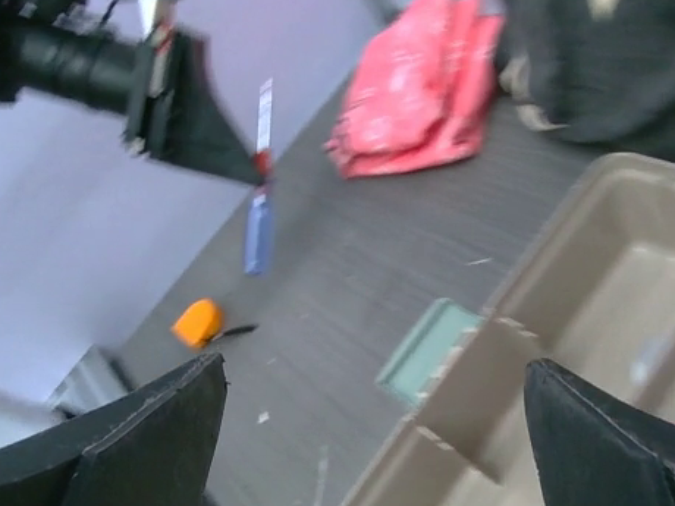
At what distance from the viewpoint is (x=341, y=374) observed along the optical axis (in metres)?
0.611

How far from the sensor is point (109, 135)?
0.816m

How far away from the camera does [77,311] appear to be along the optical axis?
0.876 meters

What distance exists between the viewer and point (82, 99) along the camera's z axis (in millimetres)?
453

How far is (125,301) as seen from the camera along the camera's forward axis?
0.912 m

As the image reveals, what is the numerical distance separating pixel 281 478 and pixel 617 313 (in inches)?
14.34

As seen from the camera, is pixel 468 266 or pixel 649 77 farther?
pixel 468 266

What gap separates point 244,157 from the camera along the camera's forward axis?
0.475 m

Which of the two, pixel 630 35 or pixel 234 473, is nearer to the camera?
pixel 630 35

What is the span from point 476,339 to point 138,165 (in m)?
0.608

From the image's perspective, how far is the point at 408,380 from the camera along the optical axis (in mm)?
448

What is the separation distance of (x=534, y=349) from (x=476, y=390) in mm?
57

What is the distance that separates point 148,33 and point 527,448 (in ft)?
1.404

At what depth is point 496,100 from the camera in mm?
708

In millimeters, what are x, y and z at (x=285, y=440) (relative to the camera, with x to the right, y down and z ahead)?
(-55, 200, 604)

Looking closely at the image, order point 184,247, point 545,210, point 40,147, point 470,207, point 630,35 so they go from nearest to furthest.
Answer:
point 630,35 < point 545,210 < point 470,207 < point 40,147 < point 184,247

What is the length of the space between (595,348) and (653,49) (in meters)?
0.235

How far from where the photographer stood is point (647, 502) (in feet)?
0.245

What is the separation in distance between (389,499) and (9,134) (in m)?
0.641

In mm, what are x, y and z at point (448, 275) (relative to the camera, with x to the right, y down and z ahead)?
(118, 24, 606)

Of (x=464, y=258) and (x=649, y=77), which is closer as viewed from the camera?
(x=649, y=77)

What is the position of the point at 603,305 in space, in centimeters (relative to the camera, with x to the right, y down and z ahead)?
(23.2, 4.6, 48.3)

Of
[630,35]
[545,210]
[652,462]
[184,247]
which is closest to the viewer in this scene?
[652,462]
